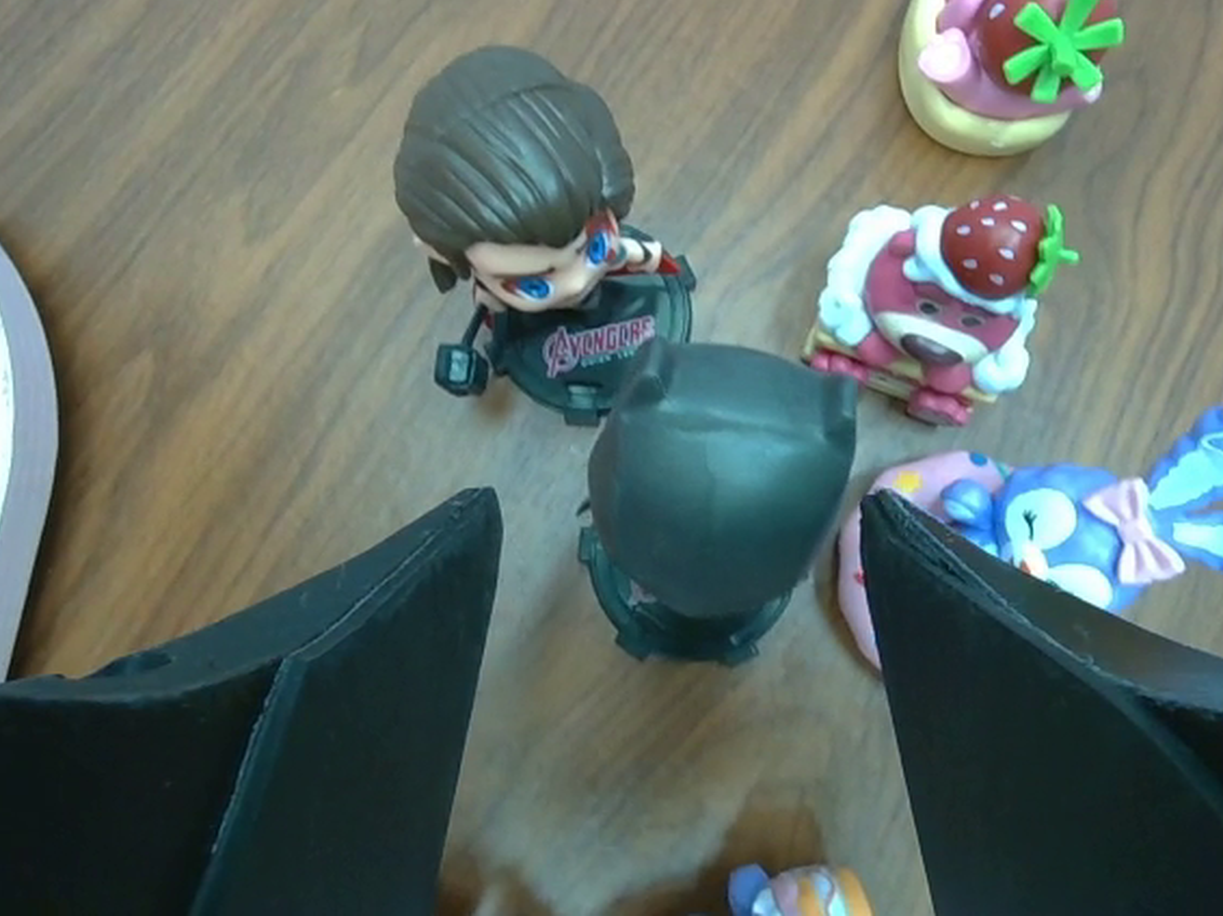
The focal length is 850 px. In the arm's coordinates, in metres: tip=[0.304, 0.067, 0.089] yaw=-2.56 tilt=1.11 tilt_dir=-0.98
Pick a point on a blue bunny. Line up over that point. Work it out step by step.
Blue bunny: at (1154, 515)
Going straight down, the gripper lands at: (677, 513)
Offset right in the image ≈ 0.098 m
Offset up in the image ≈ 0.002 m
Image right, in the arm's axes = (cos(yaw), sin(yaw)) = (cos(-2.56), sin(-2.56)) = (-0.836, -0.549)
Image up, in the arm's axes = (-sin(yaw), cos(yaw)) = (0.549, -0.836)
Move = offset right * image right + offset up * image up = 0.098 * (-0.836, -0.549) + 0.002 * (0.549, -0.836) = (-0.081, -0.055) m
Target = tip + move = (0.304, 0.067) + (-0.081, -0.055) = (0.223, 0.012) m
Distance to move = sqrt((-0.081)^2 + (-0.055)^2) = 0.098 m
Already lined up (within 0.02 m)? 0.098 >= 0.02, so no
